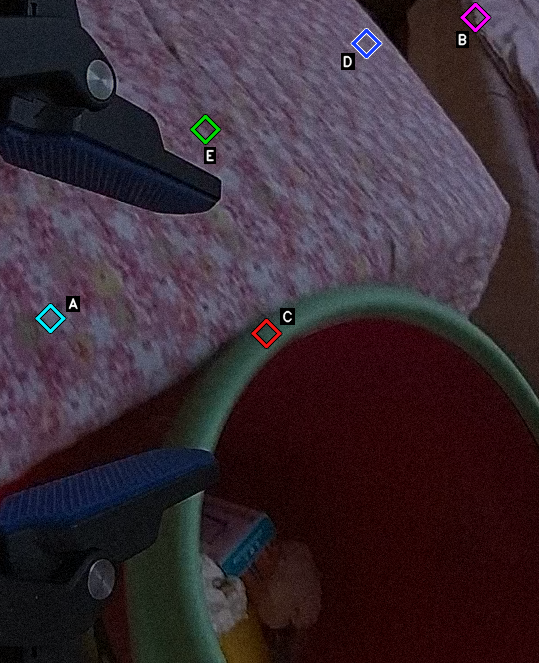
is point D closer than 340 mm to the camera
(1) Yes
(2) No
(2)
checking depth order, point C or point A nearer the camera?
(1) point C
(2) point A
(2)
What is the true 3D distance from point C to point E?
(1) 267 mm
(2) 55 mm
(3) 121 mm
(3)
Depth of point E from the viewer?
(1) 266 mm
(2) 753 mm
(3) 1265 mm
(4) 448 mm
(1)
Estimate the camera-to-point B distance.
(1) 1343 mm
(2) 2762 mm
(1)
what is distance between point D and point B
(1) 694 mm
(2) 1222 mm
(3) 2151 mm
(2)
